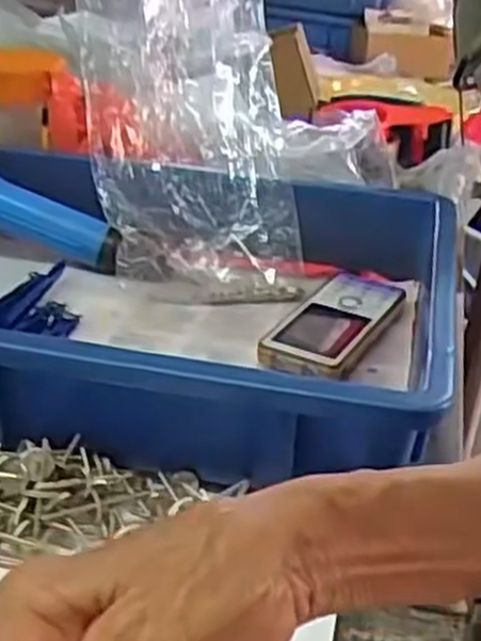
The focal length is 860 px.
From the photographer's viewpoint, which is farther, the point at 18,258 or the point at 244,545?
the point at 18,258

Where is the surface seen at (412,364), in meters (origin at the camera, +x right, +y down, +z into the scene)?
(0.109, 0.028, 0.538)

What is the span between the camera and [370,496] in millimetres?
266

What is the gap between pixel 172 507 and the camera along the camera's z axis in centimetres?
41.1

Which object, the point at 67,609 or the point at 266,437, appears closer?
the point at 67,609

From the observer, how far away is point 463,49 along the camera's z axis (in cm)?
74.1

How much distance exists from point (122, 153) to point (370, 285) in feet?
0.69

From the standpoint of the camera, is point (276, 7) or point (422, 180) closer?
point (422, 180)

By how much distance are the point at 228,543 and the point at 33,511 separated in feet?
0.61

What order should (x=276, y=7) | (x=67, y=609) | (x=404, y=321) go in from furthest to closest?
1. (x=276, y=7)
2. (x=404, y=321)
3. (x=67, y=609)

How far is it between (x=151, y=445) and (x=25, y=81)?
39.4cm

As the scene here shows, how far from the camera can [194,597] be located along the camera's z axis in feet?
0.72

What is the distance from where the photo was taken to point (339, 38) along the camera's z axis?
1.80m

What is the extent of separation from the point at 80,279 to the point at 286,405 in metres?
0.30

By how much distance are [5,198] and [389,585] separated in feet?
1.54

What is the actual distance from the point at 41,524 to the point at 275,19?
1618 millimetres

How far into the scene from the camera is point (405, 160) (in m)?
0.94

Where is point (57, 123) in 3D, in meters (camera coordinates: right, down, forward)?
(-0.148, -0.159, 0.716)

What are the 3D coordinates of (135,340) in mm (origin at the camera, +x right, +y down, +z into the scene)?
(-69, 14, 573)

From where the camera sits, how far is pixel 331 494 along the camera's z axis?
0.844 feet

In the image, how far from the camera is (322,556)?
9.97 inches

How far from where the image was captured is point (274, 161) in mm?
663

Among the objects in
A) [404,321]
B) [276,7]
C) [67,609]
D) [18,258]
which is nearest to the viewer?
[67,609]
